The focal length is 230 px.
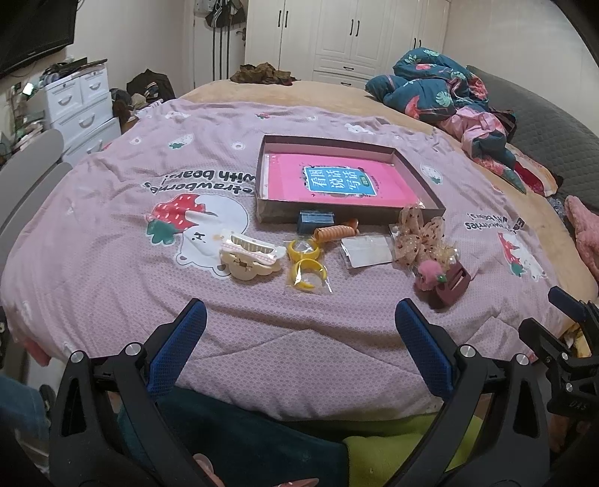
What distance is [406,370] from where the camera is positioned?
0.613 feet

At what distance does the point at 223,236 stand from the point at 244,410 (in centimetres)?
20.1

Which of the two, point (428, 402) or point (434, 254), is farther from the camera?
point (434, 254)

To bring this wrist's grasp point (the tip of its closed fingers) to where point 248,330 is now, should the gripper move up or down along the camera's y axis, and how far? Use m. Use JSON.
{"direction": "down", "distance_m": 0.051}

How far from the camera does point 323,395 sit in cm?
17.5

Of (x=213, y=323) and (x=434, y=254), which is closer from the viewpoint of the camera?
(x=213, y=323)

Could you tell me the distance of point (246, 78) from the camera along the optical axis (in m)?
1.18

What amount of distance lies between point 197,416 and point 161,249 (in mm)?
194

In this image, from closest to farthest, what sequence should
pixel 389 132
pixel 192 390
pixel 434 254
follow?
pixel 192 390 → pixel 434 254 → pixel 389 132

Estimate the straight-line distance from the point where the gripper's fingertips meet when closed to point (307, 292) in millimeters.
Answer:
106

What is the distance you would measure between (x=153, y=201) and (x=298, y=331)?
29.5 centimetres

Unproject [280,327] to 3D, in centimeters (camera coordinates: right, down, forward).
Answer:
(-1.7, 8.4, 20.7)

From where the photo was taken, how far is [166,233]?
0.866 ft

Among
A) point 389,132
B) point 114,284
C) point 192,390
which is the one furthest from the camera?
point 389,132

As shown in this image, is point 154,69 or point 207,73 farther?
point 207,73

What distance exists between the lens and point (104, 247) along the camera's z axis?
0.23 metres

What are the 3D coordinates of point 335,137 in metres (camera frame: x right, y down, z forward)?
(0.092, -0.258, 0.542)

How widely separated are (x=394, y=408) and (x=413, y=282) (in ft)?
0.50

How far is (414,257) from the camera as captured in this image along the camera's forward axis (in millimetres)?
259

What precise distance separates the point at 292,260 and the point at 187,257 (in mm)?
122

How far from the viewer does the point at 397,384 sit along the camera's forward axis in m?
0.18

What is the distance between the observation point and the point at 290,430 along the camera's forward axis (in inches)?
6.31

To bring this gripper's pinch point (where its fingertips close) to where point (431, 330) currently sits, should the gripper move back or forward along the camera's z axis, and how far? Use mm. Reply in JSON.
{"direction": "back", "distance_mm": 52}

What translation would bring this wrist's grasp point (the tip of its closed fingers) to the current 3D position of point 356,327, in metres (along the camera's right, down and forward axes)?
(0.056, 0.052, 0.077)

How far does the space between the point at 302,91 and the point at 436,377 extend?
1.32 m

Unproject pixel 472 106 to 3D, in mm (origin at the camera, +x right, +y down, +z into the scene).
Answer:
(893, -681, 782)

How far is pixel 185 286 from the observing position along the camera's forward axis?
22.1 centimetres
